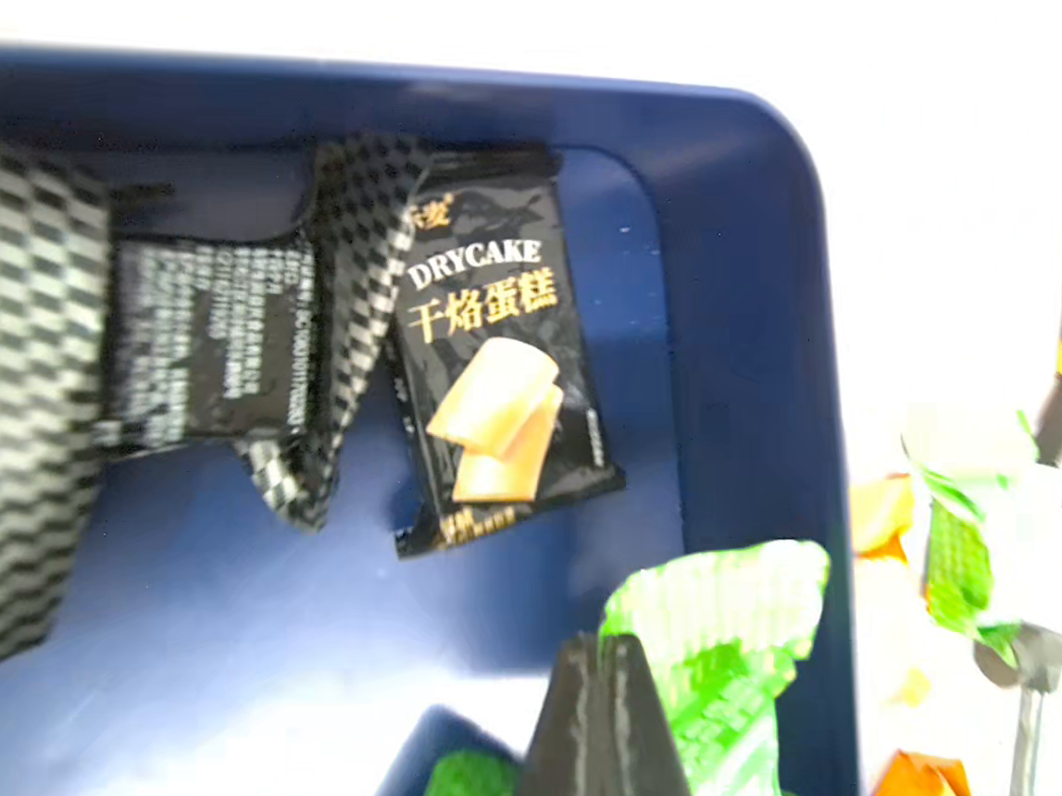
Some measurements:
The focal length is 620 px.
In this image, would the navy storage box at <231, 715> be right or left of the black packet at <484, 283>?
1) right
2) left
2)
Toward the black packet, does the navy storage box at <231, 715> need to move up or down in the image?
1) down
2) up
2)
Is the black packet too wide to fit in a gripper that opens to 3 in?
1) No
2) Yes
1)
